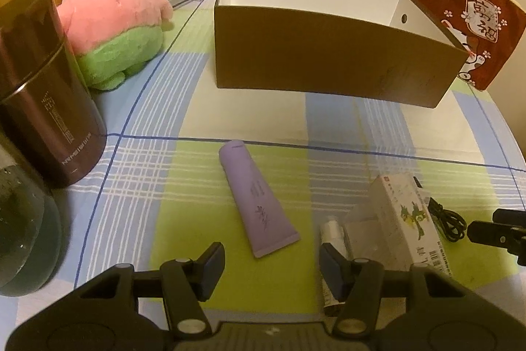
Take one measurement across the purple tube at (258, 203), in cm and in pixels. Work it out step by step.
Real size: about 11.3 cm
Edges: (230, 141), (278, 248)
Apparent size = sqrt((278 - 230)^2 + (248 - 141)^2) = 117 px
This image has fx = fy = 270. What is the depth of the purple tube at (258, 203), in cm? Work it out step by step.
Distance from the camera = focal length * real size / apparent size = 270 * 11.3 / 117 = 26.1 cm
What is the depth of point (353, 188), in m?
0.287
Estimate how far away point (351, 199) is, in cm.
28.0
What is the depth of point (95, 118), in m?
0.249
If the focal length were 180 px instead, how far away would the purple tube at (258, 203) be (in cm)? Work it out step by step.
Distance from the camera = focal length * real size / apparent size = 180 * 11.3 / 117 = 17.4 cm
